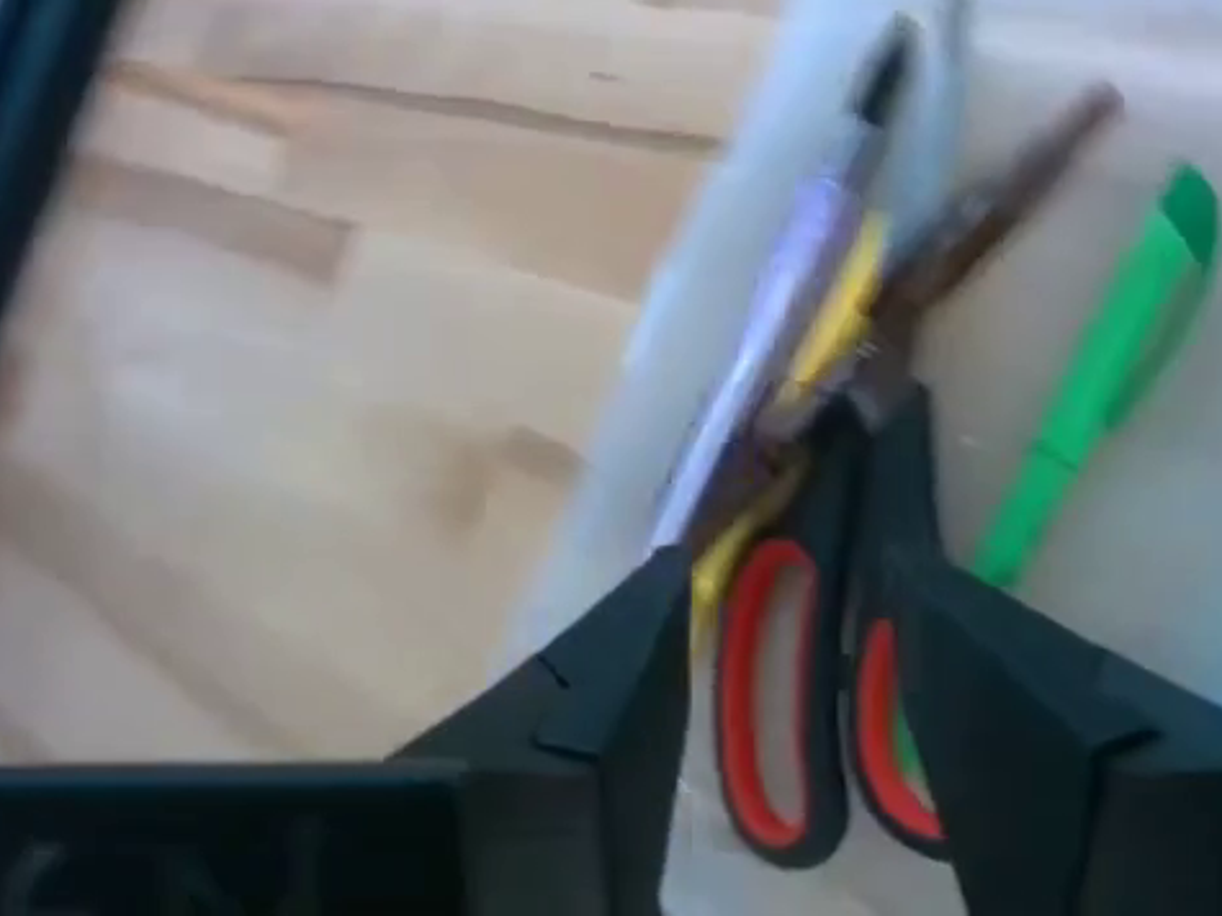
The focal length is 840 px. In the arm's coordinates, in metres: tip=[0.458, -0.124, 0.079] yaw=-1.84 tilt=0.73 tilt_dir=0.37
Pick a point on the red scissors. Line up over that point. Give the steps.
Red scissors: at (811, 672)
Going straight down, the gripper lands at: (964, 609)
Error right in the picture ≈ -0.025 m
Error up in the picture ≈ -0.013 m
Picture right, in the arm's axes = (cos(yaw), sin(yaw)) = (cos(-1.84), sin(-1.84)) = (-0.266, -0.964)
Picture up, in the arm's axes = (-sin(yaw), cos(yaw)) = (0.964, -0.266)
Move = error right × picture right + error up × picture up = -0.025 × (-0.266, -0.964) + (-0.013) × (0.964, -0.266) = (-0.006, 0.028) m
Target = tip + move = (0.458, -0.124) + (-0.006, 0.028) = (0.452, -0.096) m
Distance to move = √((-0.006)² + 0.028²) = 0.029 m
Already lined up (within 0.02 m)? 0.029 ≥ 0.02, so no
